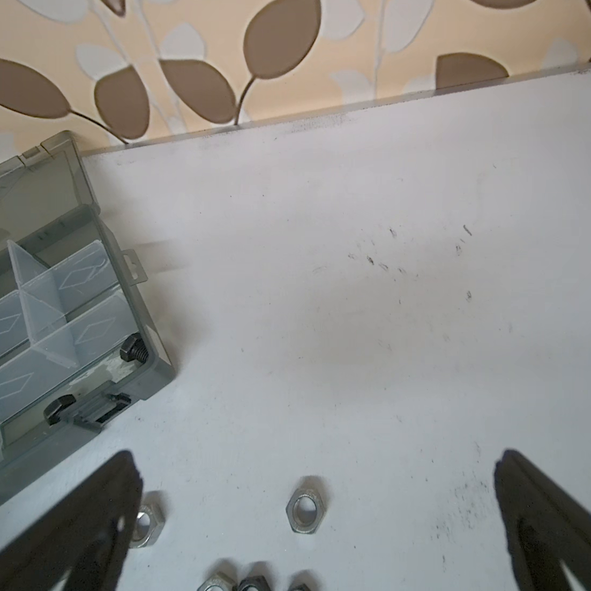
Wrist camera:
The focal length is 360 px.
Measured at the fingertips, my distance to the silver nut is 19.4 cm.
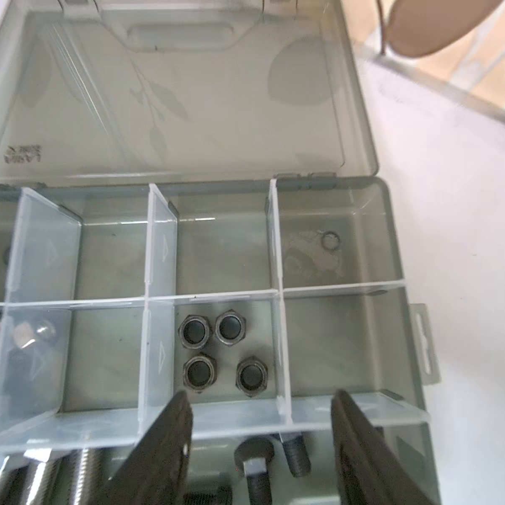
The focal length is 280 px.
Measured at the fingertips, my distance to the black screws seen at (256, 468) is 10.0 cm.
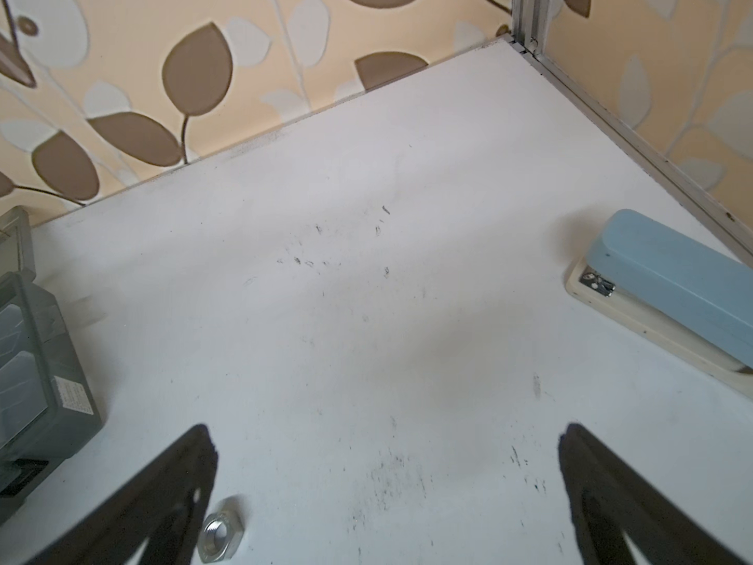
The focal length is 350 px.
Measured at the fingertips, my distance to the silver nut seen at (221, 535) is 21.5 cm.
